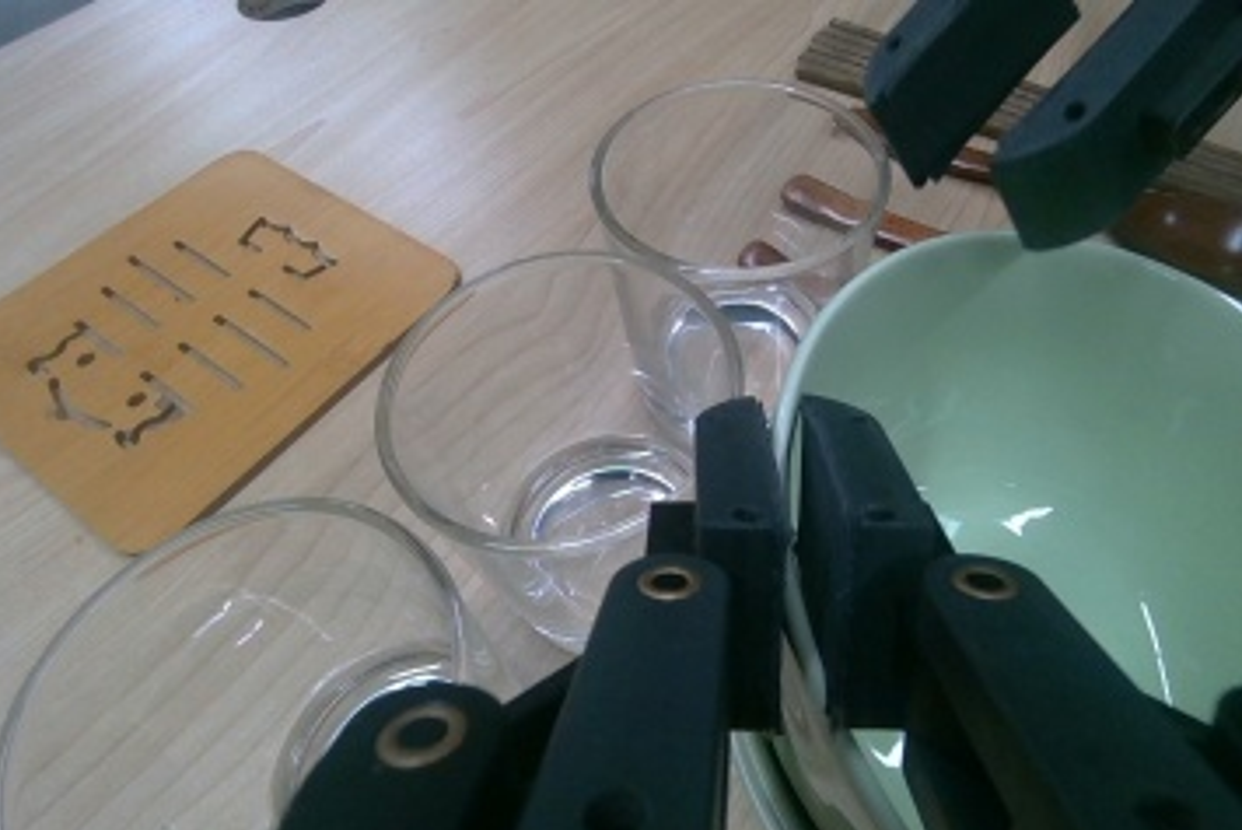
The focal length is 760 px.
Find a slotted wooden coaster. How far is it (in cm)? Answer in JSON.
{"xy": [152, 365], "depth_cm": 26.2}
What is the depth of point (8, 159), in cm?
33.0
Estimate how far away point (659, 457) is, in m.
0.232
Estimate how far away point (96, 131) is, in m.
0.340
